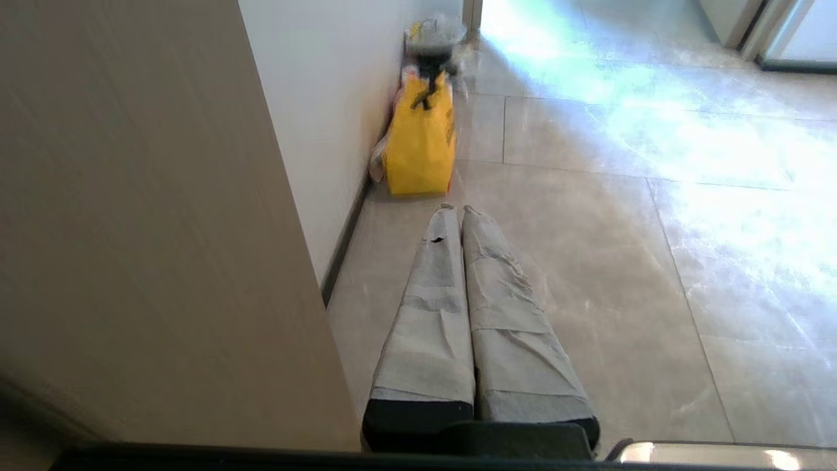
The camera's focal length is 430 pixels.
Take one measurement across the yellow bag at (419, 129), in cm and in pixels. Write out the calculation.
Physical size ≈ 30.3 cm
Opposite edges: (419, 78), (419, 193)
Size in pixels = 193 - 78 = 115 px
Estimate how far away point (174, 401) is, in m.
0.175
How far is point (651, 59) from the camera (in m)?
1.759
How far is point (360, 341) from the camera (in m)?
0.852
